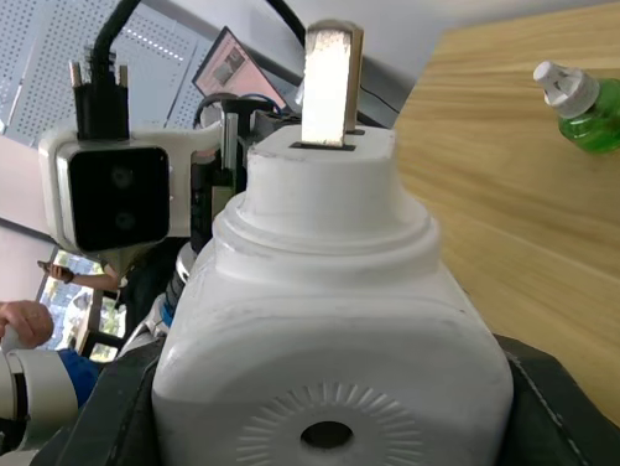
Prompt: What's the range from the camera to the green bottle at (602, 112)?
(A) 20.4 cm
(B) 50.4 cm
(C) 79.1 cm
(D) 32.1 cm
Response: D

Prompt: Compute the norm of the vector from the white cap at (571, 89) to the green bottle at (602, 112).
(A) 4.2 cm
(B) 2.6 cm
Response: B

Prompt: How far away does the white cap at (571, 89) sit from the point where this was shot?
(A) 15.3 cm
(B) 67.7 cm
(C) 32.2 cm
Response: C

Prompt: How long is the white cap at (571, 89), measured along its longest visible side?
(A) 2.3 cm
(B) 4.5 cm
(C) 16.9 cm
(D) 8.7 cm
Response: B

